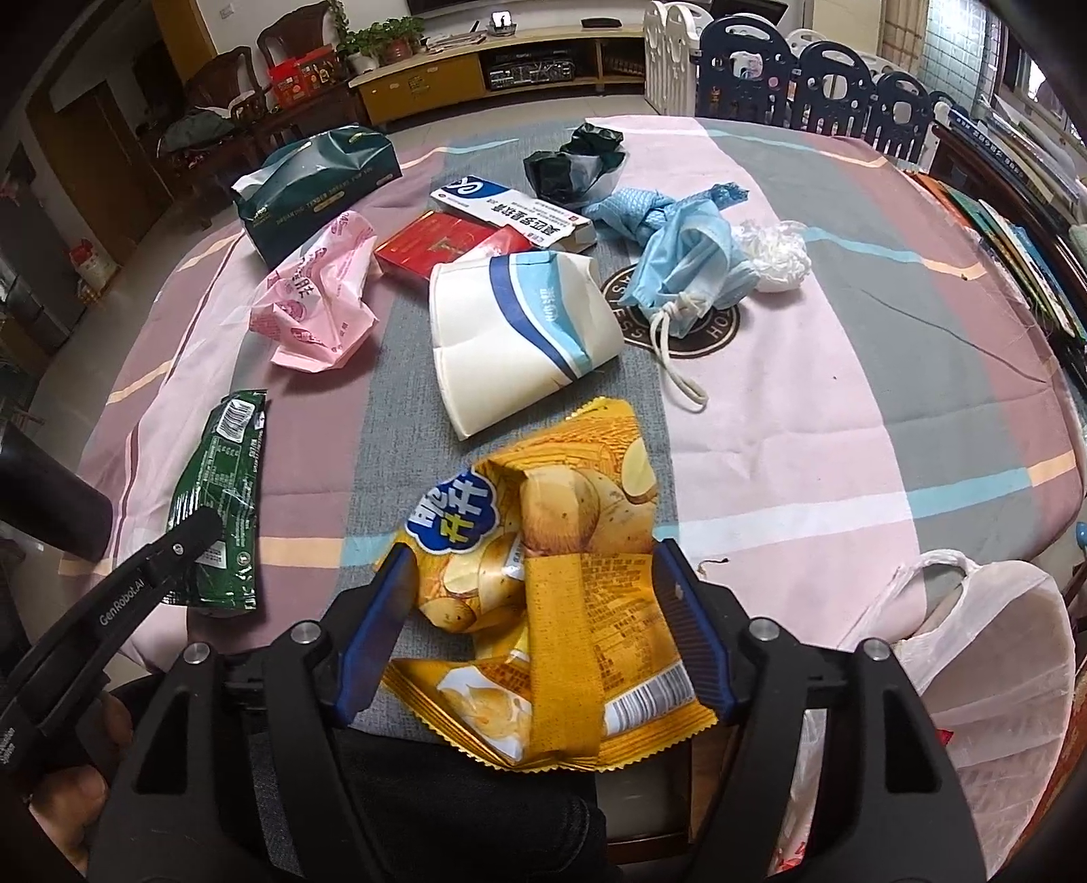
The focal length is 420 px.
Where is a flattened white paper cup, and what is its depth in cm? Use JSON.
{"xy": [517, 333], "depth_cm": 18.8}
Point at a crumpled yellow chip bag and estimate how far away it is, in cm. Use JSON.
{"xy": [551, 578], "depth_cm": 10.8}
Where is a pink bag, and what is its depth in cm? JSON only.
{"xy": [320, 299], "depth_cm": 22.2}
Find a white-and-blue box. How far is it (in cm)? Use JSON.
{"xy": [510, 208], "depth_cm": 25.7}
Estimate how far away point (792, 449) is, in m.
0.174
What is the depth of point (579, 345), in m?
0.180
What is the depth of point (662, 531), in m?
0.167
